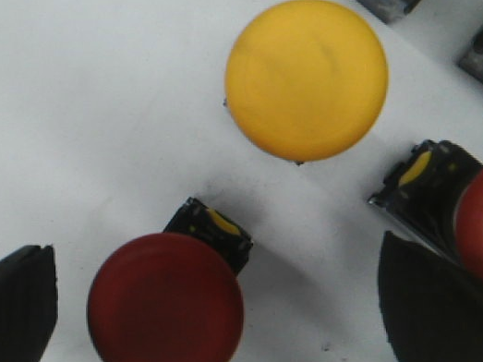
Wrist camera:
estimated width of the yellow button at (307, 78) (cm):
3.8
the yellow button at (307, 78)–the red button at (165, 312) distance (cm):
6.5
